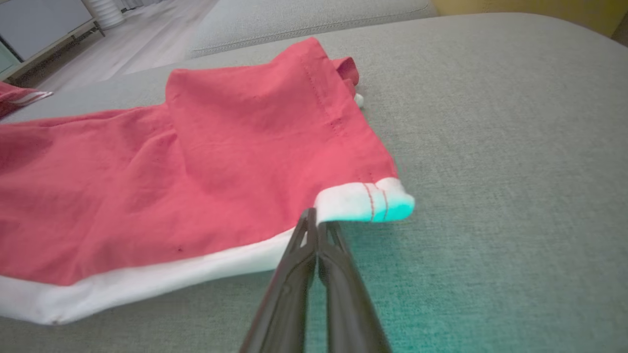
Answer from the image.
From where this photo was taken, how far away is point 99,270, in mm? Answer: Roughly 118 millimetres.
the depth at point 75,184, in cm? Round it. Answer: I'd estimate 15 centimetres.
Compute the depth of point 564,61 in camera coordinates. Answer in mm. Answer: Close to 212 millimetres.
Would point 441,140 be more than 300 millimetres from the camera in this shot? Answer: no
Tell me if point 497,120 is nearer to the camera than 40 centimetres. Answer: yes
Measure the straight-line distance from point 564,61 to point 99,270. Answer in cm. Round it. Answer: It's about 38 centimetres.
